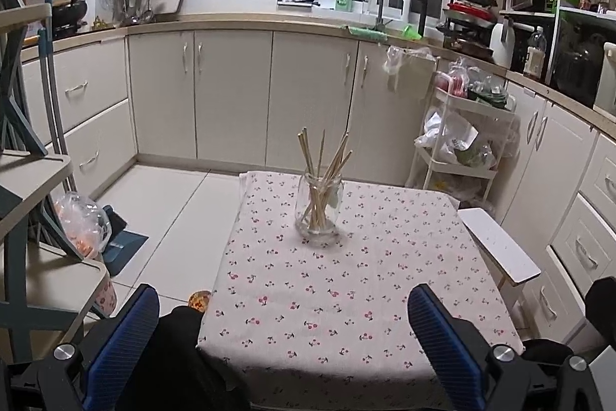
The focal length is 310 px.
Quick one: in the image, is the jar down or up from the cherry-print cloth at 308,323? Up.
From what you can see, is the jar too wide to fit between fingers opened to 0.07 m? Yes.
